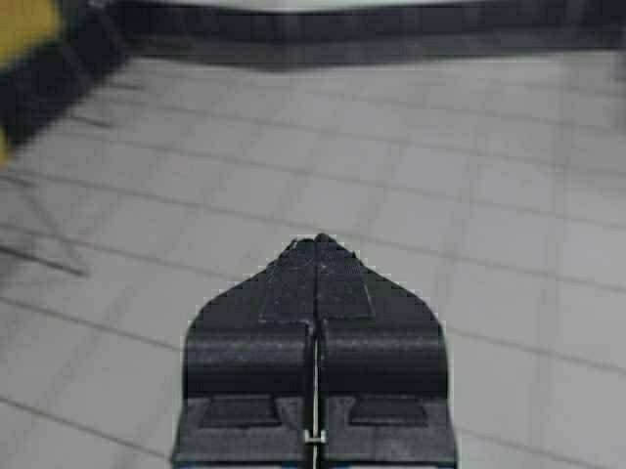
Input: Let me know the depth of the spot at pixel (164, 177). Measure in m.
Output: Maybe 2.144 m.
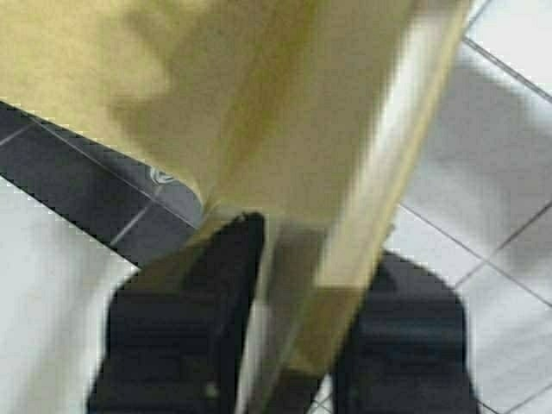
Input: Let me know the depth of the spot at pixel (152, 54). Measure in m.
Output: Maybe 0.476 m.
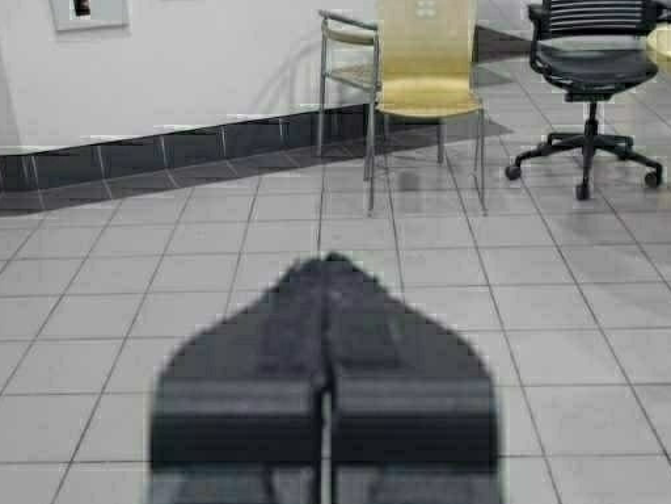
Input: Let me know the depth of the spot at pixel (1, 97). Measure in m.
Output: Maybe 3.279 m.
